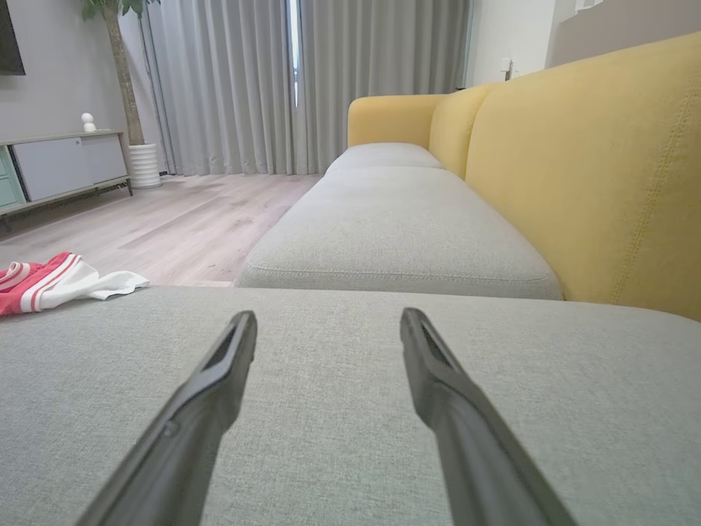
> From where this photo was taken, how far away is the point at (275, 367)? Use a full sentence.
The point at (275, 367) appears at a camera distance of 28.1 cm.
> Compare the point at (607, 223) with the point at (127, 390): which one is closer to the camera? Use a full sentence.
Of the two, the point at (607, 223) and the point at (127, 390), the one nearest the camera is the point at (127, 390).
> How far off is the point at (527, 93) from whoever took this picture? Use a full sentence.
Looking through the camera, the point at (527, 93) is about 97.3 cm away.
